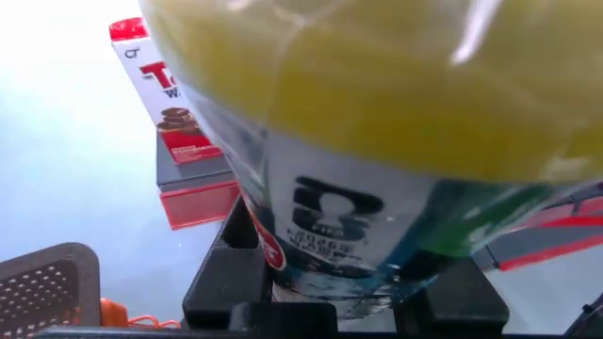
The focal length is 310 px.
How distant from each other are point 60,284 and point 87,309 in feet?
0.19

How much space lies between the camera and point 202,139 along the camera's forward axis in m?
0.28

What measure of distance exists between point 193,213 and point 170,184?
36 millimetres

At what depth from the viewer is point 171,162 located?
0.981ft

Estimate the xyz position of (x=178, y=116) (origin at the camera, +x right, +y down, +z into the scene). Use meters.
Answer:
(-0.099, -0.047, 0.247)

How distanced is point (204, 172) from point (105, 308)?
214 mm

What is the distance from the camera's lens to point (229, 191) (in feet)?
0.98

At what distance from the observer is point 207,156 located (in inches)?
11.88

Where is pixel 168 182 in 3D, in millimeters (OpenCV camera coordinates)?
(-126, 8, 290)

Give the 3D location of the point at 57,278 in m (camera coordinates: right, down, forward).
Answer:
(-0.245, 0.105, 0.305)

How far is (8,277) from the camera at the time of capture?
11.19 inches

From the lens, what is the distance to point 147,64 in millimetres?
207

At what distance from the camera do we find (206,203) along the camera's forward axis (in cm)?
29.8

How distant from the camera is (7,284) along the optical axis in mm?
285

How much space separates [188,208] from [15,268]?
0.17 m

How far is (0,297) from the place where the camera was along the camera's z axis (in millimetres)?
285

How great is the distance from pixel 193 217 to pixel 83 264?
119 millimetres
